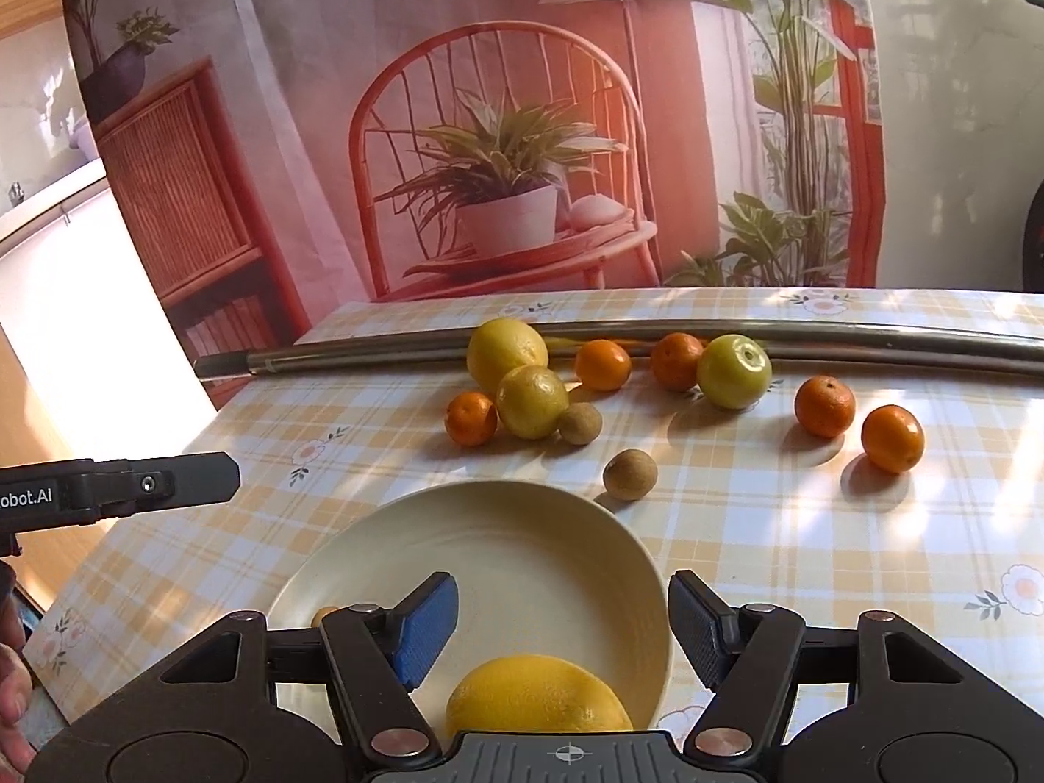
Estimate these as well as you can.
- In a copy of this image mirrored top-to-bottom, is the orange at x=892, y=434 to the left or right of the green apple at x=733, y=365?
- Right.
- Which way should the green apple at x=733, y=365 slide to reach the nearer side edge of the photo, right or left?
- Right.
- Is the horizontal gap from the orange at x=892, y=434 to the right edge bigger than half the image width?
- No.
